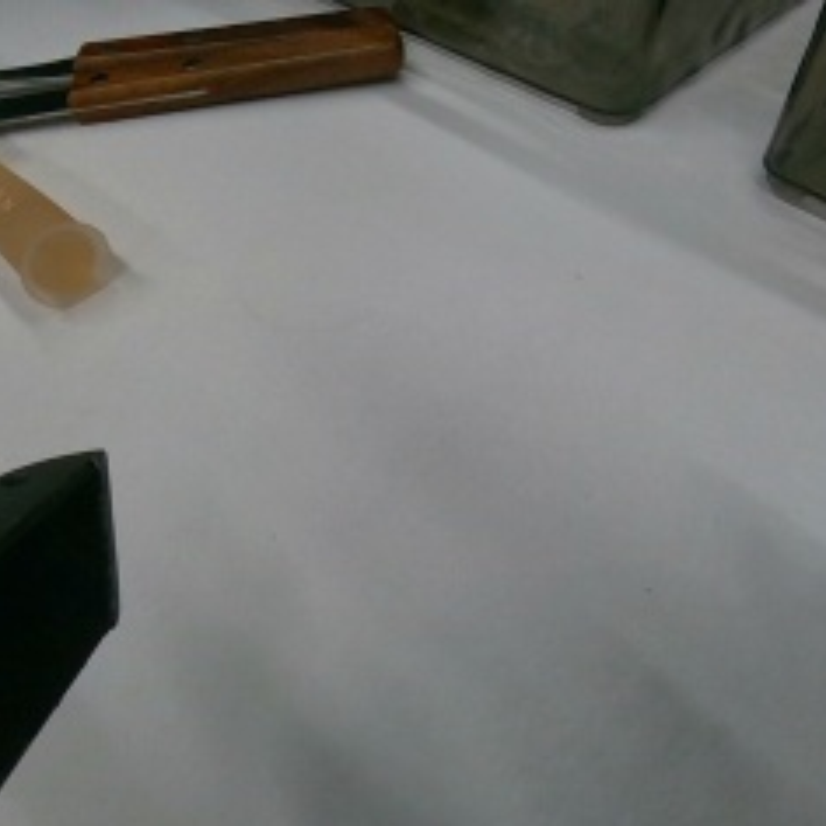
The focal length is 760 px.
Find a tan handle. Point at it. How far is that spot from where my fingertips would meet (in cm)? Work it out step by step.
Where the fingertips would meet: pixel (461, 464), depth: about 11.2 cm
Tan handle: pixel (152, 75), depth: about 22.1 cm
Ahead = object depth - fingertip depth = 22.1 - 11.2 = 10.9 cm
Right of the fingertips: about -8.2 cm
Down from the fingertips: about -10.7 cm
Distance = sqrt(ahead^2 + right^2 + down^2) = sqrt(10.9^2 + (-8.2)^2 + (-10.7)^2) = 17.3 cm
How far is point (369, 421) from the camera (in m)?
0.153
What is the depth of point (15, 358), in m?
0.168
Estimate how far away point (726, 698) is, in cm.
11.6
